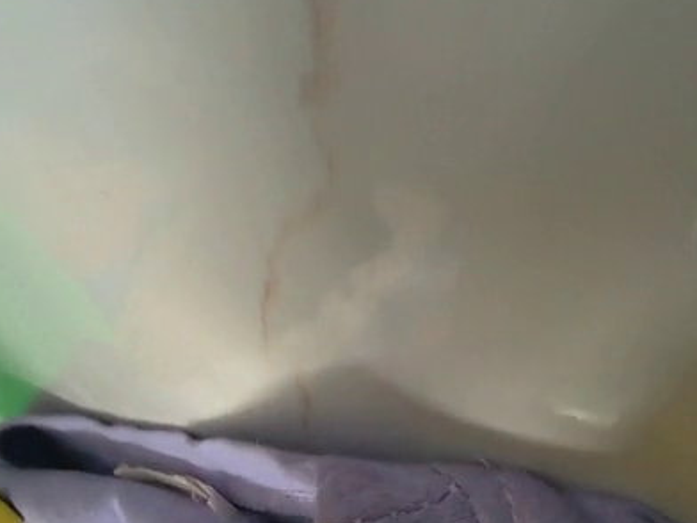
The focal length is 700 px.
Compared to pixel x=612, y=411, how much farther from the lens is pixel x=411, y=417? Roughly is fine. Approximately 2 cm
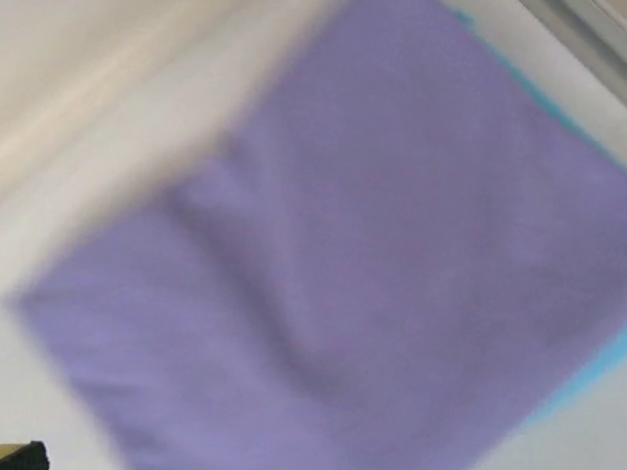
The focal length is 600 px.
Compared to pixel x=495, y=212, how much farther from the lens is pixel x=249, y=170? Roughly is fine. Approximately 5 cm
